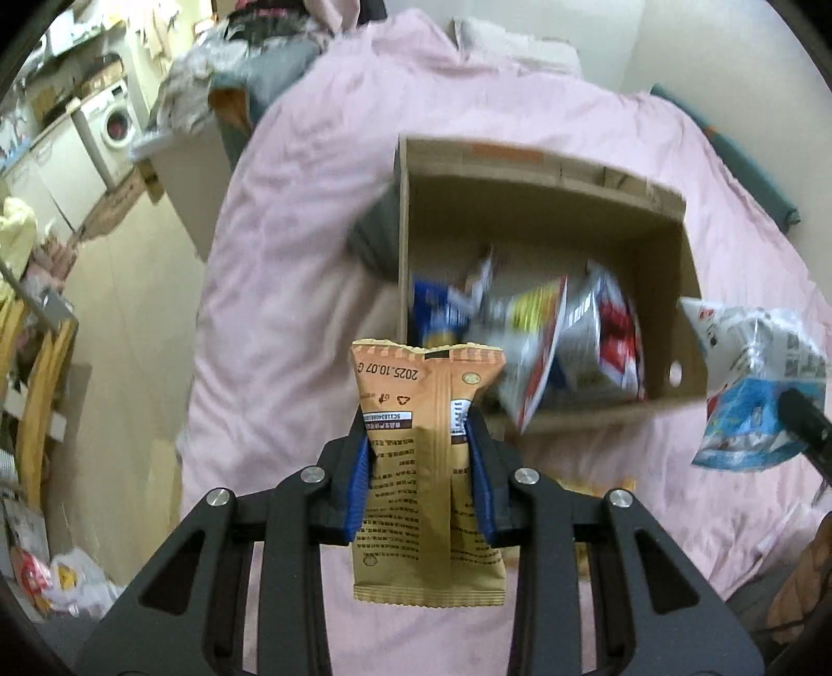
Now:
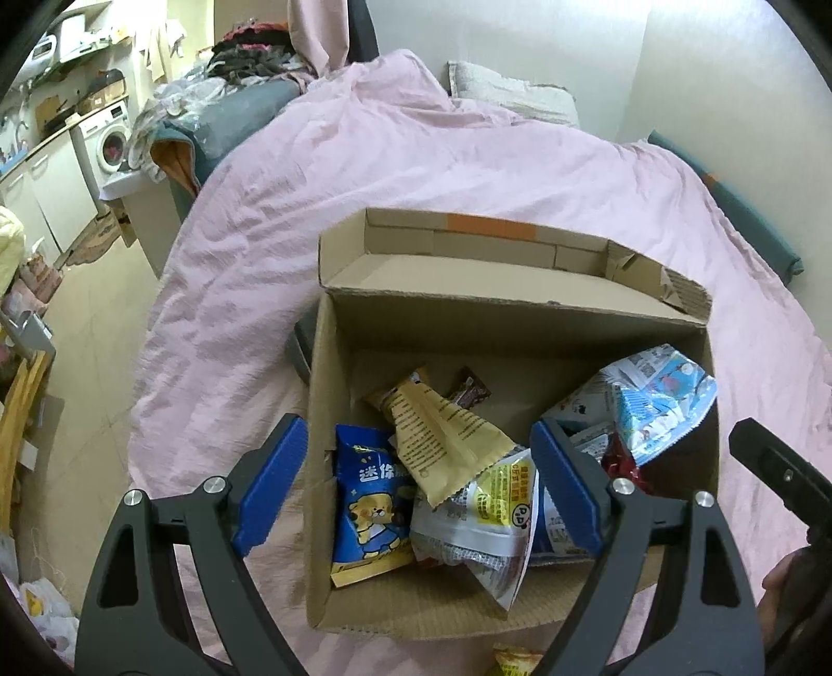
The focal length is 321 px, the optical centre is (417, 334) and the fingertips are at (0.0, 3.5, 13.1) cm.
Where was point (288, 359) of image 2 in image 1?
[349, 251]
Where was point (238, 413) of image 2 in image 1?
[307, 297]
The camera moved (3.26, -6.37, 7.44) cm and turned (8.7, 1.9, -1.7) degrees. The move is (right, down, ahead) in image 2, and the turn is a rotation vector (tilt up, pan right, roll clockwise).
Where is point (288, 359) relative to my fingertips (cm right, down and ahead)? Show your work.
Match in image 1: (349, 251)
Lens distortion: too large to triangulate
Estimated depth ≈ 28.2 cm
Right of the camera ≈ -12.0 cm
Down from the camera ≈ 2.4 cm
Offset = (right, down, depth) - fingertips = (-12.0, 2.4, 28.2) - (0.0, 3.5, 13.1) = (-12.0, -1.1, 15.1) cm
Between the fingers? no
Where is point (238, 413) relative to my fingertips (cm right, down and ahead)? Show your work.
Match in image 1: (307, 297)
Lens distortion: too large to triangulate
Estimated depth ≈ 24.6 cm
Right of the camera ≈ -15.8 cm
Down from the camera ≈ 7.0 cm
Offset = (right, down, depth) - fingertips = (-15.8, 7.0, 24.6) - (0.0, 3.5, 13.1) = (-15.8, 3.5, 11.5) cm
Between the fingers? no
